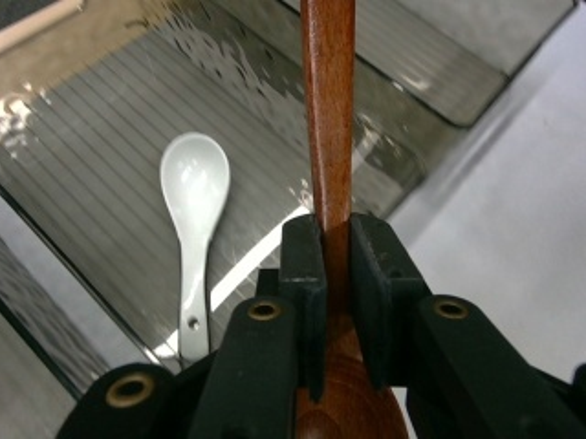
I'm checking: the spot at pixel (x=184, y=66) further than 0.64m from the camera? Return a boolean. Answer: False
I'm checking: the reddish-brown wooden spoon @ (x=328, y=119) further than 0.042m from the camera? Return a boolean. Answer: True
I'm checking: the spot at pixel (x=497, y=405) further than 0.02m from the camera? Return a boolean. Answer: True
I'm checking: the white ceramic spoon @ (x=193, y=229) further than 0.097m from the camera? Return a boolean. Answer: True
I'm checking: the spot at pixel (x=101, y=96) further than 0.12m from the camera? Return a boolean. Answer: True
I'm checking: the spot at pixel (x=392, y=277) further than 0.03m from the camera? Return a boolean. Answer: True
camera to the spot at pixel (x=43, y=42) distance pls Answer: 0.273m.
In this image, is the spot at pixel (x=561, y=249) over 0.14m away from the camera? Return a boolean. Answer: True
